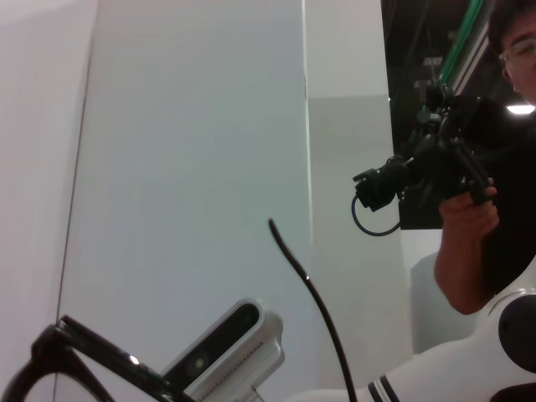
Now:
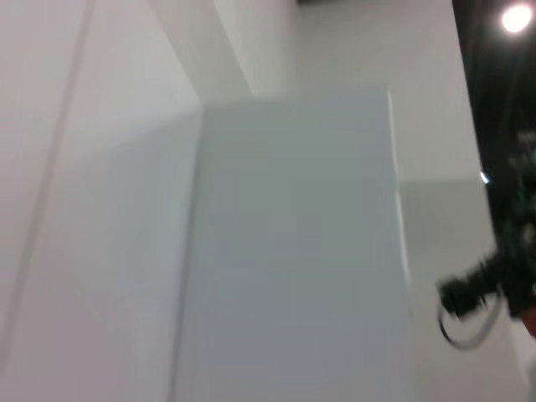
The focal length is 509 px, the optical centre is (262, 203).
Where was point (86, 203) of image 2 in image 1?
out of view
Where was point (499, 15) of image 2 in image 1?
out of view
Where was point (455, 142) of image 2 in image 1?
[366, 60]
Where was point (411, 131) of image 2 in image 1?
[325, 45]
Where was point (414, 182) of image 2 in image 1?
[325, 98]
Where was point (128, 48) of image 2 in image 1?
out of view
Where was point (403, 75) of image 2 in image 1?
out of view
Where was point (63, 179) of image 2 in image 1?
out of view
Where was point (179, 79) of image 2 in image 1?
out of view
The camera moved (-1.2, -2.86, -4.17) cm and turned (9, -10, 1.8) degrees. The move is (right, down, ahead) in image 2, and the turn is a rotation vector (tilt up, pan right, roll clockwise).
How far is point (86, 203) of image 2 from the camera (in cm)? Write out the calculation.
Same point in image 1: out of view, so can't triangulate
Depth ≈ 64.0 cm
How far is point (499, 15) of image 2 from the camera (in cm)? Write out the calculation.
Same point in image 1: out of view, so can't triangulate
Depth ≈ 433.3 cm
